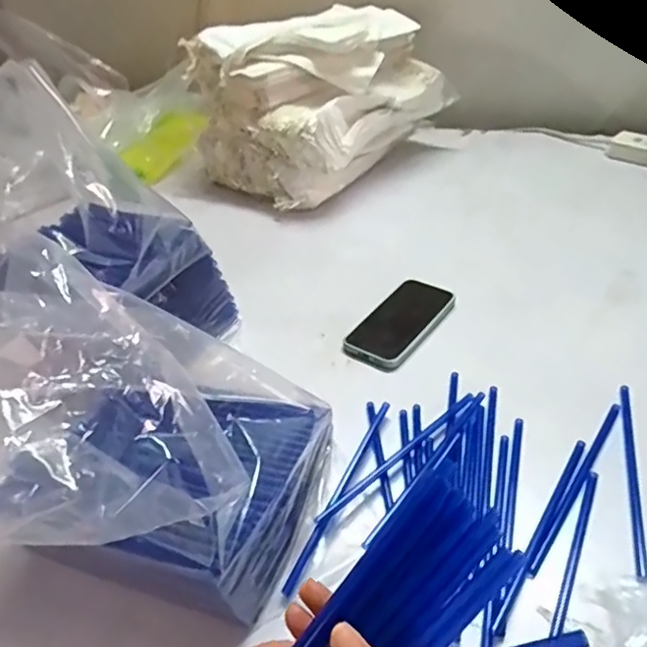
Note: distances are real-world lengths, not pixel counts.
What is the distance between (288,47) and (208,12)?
51.4 cm

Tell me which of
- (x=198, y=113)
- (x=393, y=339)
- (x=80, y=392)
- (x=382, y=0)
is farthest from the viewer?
(x=382, y=0)

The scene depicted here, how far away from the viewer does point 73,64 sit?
1.242 metres

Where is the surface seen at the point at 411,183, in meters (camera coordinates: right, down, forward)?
(0.158, -0.250, 1.023)

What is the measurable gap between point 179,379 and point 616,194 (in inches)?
32.73

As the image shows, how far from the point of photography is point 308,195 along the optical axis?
3.161ft

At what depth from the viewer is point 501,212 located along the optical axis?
926 millimetres

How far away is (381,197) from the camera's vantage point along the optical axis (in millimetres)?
992

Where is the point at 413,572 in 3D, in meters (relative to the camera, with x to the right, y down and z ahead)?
(0.050, 0.138, 0.312)

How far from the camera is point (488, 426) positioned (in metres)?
0.575

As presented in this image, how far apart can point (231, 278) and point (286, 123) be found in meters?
0.281

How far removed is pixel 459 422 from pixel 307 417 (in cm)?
17.3

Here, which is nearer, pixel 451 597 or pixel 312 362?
pixel 451 597

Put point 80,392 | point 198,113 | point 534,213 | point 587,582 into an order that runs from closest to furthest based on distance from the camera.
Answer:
point 80,392, point 587,582, point 534,213, point 198,113

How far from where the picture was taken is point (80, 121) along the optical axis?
103.8 cm

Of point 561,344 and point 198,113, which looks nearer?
point 561,344

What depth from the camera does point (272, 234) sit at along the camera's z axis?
3.071 feet

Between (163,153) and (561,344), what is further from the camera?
(163,153)

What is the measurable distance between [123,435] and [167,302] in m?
0.315

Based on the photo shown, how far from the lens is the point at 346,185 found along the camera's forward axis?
102.3cm

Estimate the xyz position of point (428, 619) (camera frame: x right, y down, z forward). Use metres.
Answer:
(0.057, 0.160, 0.306)

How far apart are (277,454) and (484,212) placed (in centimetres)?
61.7

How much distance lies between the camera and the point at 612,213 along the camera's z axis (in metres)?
0.931
